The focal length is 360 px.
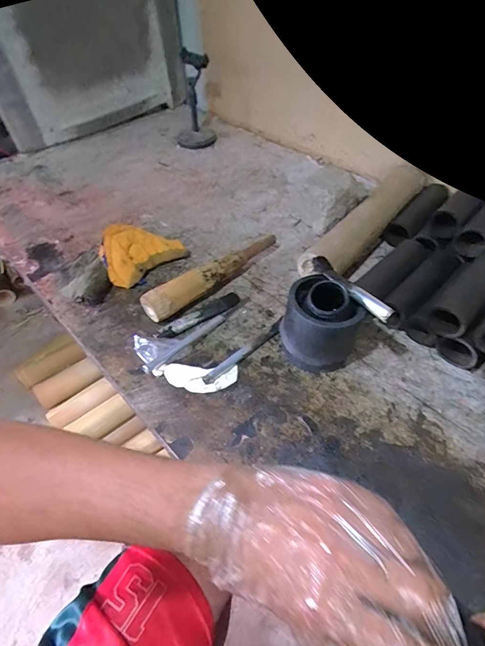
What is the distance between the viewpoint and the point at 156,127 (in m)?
1.068

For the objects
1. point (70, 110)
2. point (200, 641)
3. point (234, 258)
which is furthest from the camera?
point (70, 110)

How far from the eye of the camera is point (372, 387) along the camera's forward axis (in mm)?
511

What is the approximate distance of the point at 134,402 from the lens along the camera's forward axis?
1.630 feet

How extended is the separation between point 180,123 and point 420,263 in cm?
84.5

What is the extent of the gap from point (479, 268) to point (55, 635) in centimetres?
71.8

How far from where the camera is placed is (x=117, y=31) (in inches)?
39.44

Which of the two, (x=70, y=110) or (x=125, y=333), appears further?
(x=70, y=110)

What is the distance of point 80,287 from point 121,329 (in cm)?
10.4

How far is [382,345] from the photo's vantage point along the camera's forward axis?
1.836ft

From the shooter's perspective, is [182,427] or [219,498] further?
[182,427]

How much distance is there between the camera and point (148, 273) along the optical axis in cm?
65.9

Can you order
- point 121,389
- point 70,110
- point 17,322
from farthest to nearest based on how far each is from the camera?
point 17,322
point 70,110
point 121,389

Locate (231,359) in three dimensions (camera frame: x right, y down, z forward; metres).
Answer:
(-0.015, 0.053, 0.527)

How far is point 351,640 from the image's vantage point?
178 millimetres

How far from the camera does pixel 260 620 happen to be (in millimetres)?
763

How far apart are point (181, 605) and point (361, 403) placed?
12.88 inches

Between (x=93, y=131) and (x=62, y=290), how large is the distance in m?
0.594

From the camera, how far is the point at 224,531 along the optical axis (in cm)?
22.2

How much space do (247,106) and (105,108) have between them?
1.367 feet

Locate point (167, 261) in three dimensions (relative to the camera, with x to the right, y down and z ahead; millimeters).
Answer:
(-142, -117, 684)

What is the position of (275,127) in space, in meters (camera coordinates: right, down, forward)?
(0.094, -0.557, 1.028)

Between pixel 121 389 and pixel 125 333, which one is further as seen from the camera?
pixel 125 333
